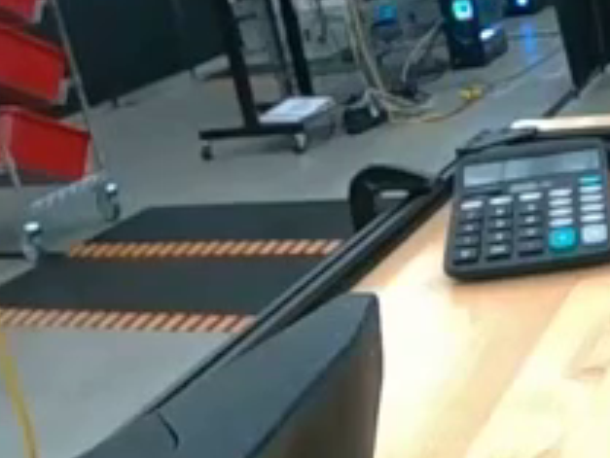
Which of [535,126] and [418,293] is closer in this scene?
[418,293]

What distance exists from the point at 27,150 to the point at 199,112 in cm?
189.4

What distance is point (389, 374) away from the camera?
1.753ft

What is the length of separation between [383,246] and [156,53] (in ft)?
16.701

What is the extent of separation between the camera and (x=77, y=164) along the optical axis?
431.4cm

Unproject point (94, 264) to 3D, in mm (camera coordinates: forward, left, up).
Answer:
(3911, 775, -127)

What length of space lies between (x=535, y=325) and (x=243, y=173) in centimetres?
413.1

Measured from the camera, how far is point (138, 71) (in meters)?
5.471

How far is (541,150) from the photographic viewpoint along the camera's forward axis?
2.370 feet

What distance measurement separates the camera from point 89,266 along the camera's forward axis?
3.883m

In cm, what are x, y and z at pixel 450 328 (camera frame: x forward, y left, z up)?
(56.9, -8.8, -6.0)

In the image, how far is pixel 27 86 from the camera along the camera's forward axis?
424.7 cm

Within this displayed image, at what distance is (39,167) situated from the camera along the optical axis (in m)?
4.179

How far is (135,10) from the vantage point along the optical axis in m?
5.404

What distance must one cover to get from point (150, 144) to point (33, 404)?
2917 mm

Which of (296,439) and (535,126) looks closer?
(296,439)

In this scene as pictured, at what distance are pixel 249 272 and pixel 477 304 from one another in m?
2.781

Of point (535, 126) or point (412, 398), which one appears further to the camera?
point (535, 126)

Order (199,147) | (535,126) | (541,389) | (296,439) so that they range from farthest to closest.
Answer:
(199,147) → (535,126) → (541,389) → (296,439)

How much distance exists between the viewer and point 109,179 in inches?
197.01

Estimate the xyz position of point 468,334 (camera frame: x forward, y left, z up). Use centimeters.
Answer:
(55.5, -9.6, -6.2)

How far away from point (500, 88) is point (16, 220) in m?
2.424

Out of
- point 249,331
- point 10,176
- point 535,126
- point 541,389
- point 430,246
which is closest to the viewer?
point 541,389
